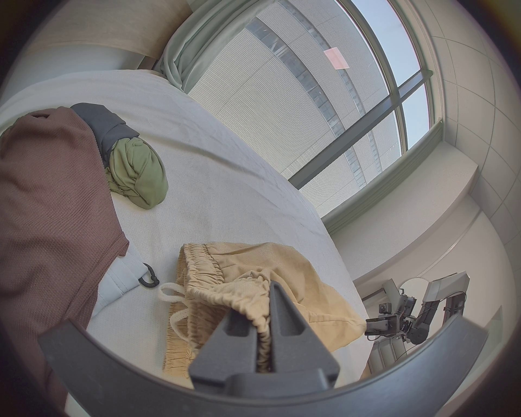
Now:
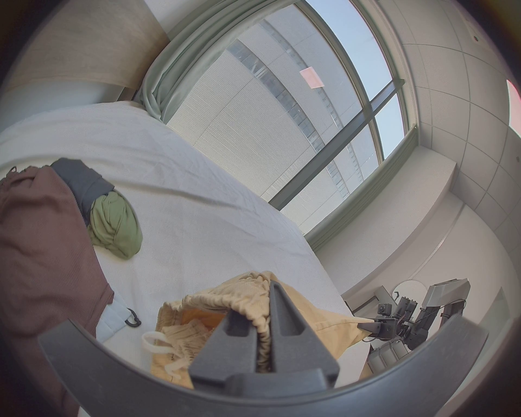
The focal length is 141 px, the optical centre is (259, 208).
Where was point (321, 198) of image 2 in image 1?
[341, 182]
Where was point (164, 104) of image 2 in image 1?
[185, 74]
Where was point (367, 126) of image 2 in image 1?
[393, 113]
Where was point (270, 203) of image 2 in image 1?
[289, 181]
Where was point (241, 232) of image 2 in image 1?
[265, 201]
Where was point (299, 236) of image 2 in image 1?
[316, 217]
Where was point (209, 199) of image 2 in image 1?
[234, 164]
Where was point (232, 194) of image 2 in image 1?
[255, 165]
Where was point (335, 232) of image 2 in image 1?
[351, 219]
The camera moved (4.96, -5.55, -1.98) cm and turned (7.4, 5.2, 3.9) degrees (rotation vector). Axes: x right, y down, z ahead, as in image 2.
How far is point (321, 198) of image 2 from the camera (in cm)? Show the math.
Match in image 1: (341, 182)
Lens distortion: too large to triangulate
Depth by eye ≈ 170.6 cm
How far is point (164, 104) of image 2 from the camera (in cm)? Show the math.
Match in image 1: (185, 74)
Lens distortion: too large to triangulate
Depth by eye ≈ 69.9 cm
